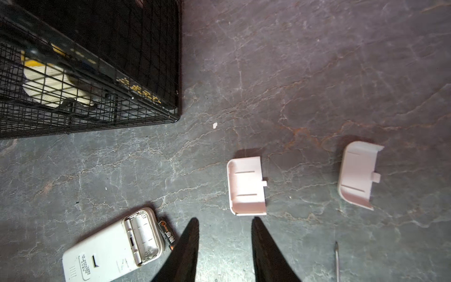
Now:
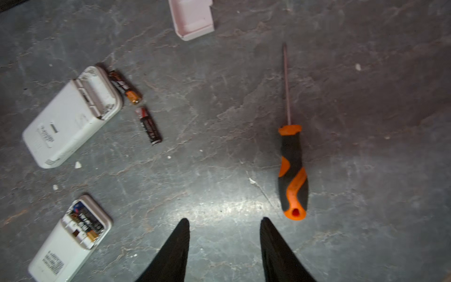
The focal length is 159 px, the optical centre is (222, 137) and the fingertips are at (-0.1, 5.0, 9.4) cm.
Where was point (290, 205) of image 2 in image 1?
out of view
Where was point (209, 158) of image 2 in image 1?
out of view
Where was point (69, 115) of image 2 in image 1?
[112, 253]
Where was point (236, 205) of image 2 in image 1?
out of view
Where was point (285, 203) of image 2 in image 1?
out of view
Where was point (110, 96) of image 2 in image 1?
[154, 240]
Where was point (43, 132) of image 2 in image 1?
[83, 261]
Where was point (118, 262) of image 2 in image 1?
out of view
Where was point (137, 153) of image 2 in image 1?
out of view
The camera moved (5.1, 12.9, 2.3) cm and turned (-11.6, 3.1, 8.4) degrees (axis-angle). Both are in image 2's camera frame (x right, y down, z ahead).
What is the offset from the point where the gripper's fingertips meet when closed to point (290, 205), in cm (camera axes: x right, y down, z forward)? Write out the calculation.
Match in image 1: out of view, so can't triangulate
Estimated depth ≈ 13.8 cm
Right of the camera ≈ 5.9 cm
Down from the camera ≈ 5.6 cm
Offset = (right, down, depth) - fingertips = (5.9, 5.6, 13.8) - (-0.1, 5.0, 9.4) = (6.0, 0.6, 4.4) cm
Between the fingers? no
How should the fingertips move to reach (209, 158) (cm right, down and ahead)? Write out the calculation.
Match in image 1: out of view, so can't triangulate
Estimated depth ≈ 17.2 cm
Right of the camera = (x - centre x) * depth / focal length = (209 - 222) * 17.2 / 159 = -1.4 cm
Down from the camera = (y - centre y) * depth / focal length = (158 - 137) * 17.2 / 159 = 2.3 cm
Offset = (right, down, depth) - fingertips = (-1.4, 2.3, 17.2) - (-0.1, 5.0, 9.4) = (-1.3, -2.7, 7.8) cm
Between the fingers? no
